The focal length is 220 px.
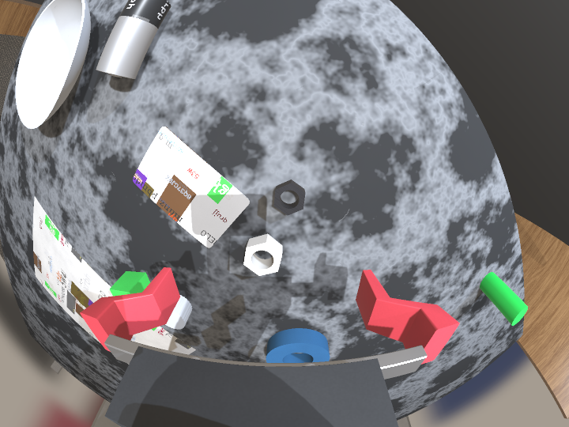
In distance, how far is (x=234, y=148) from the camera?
140mm

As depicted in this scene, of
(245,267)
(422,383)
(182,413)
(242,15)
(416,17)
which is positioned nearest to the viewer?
(182,413)

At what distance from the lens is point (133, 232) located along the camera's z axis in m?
0.165

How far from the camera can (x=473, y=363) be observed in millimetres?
274

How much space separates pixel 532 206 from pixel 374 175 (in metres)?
0.749

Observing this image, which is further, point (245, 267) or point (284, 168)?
point (245, 267)

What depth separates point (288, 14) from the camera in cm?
10.5

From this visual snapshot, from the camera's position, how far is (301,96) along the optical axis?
12.7cm

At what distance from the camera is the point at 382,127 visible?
13.2 centimetres

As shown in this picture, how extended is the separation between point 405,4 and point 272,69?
1.677ft

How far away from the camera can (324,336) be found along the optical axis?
0.204m

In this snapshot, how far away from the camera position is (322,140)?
0.450 ft

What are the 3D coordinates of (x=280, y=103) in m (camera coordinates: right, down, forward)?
(-0.003, -0.070, 0.129)

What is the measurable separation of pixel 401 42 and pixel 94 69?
24.6 cm

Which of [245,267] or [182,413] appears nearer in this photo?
[182,413]

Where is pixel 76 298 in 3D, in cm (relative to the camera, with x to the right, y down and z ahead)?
(-31.7, 12.9, 21.3)

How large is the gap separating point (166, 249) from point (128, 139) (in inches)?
3.81
